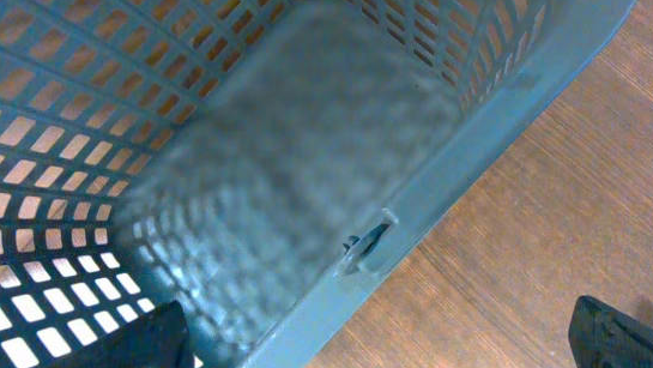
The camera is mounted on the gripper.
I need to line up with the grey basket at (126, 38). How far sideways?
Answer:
0.19 m left.
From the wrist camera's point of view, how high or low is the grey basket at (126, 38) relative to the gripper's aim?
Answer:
0.04 m up.
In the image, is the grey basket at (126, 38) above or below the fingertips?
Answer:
Above.
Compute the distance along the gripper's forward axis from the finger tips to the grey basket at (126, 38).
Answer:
0.24 m.
